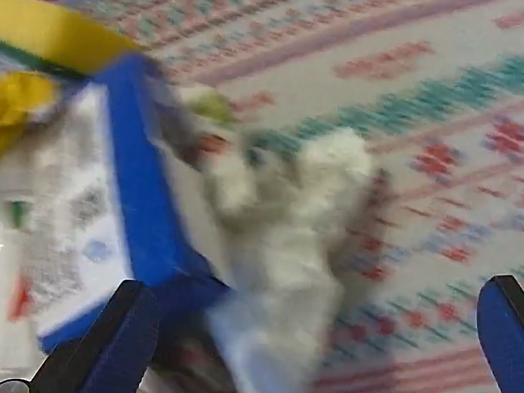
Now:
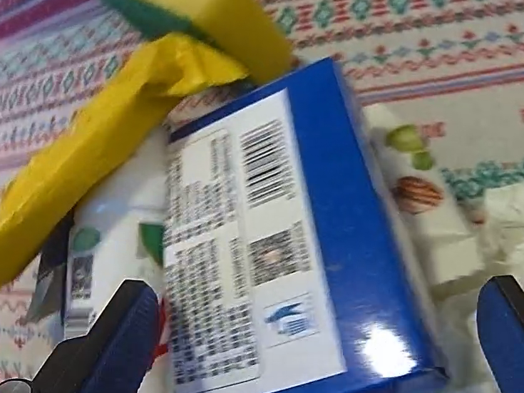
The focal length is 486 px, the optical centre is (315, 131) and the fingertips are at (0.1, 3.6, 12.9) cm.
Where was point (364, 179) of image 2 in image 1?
[146, 145]
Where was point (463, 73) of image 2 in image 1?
[286, 46]
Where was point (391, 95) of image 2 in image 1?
[228, 74]
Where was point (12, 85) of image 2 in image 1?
out of view
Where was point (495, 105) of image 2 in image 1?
[313, 69]
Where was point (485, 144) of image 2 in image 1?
[305, 103]
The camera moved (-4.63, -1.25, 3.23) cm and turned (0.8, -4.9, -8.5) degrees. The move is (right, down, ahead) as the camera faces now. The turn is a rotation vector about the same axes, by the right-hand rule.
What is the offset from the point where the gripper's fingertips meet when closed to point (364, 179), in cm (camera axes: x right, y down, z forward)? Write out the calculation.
In image 1: (146, 145)
Lens distortion: small
With the camera's turn undone = (146, 145) rotated by (-0.8, 4.9, 8.5) degrees = (190, 130)
Disparity in x = 190 - 364 = -174 px
Pixels from centre = 190 - 315 = -125 px
Depth = (focal length · move right - pixels from centre · move ahead) / disparity = (486 · (-4.63) - (-125) · 3.23) / (-174) = (-2250.18 - (-403.75)) / (-174) = -1846.43 / (-174) = 10.6 cm
Right of the camera = (x - centre x) · depth / focal length = (364 - 315) · 10.6 / 486 = 1.1 cm
Down from the camera = (y - centre y) · depth / focal length = (179 - 131) · 10.6 / 486 = 1.0 cm
Offset = (right, down, depth) - fingertips = (1.1, 1.0, 10.6) - (0.1, 3.6, 12.9) = (1.0, -2.6, -2.3) cm
If I closed now, would that point be between the fingertips? no
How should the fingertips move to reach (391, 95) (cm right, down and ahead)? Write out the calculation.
In image 1: (228, 74)
Lens distortion: small
With the camera's turn undone = (228, 74) rotated by (-0.8, 4.9, 8.5) degrees = (279, 72)
Disparity in x = 279 - 391 = -112 px
Pixels from centre = 279 - 315 = -36 px
Depth = (focal length · move right - pixels from centre · move ahead) / disparity = (486 · (-4.63) - (-36) · 3.23) / (-112) = (-2250.18 - (-116.28)) / (-112) = -2133.9 / (-112) = 19.1 cm
Right of the camera = (x - centre x) · depth / focal length = (391 - 315) · 19.1 / 486 = 3.0 cm
Down from the camera = (y - centre y) · depth / focal length = (95 - 131) · 19.1 / 486 = -1.4 cm
Offset = (right, down, depth) - fingertips = (3.0, -1.4, 19.1) - (0.1, 3.6, 12.9) = (2.9, -5.0, 6.2) cm
If I closed now, would that point be between the fingertips? no
